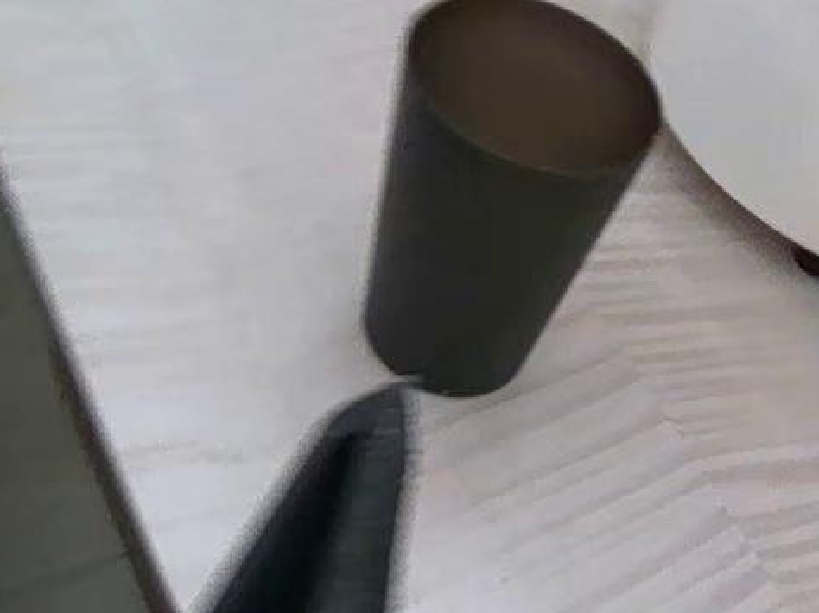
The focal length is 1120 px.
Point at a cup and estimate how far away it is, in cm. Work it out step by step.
Location: (526, 111)
Endpoints: (376, 354), (572, 13)
Size in the image = sqrt((572 - 376)**2 + (354 - 13)**2) = 393 px
Physical size ~ 12.6 cm
Depth = focal length * physical size / size in the image = 1120 * 12.6 / 393 = 35.9 cm
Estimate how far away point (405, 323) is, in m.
0.366
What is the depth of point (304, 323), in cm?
39.0
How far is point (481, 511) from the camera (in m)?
0.369
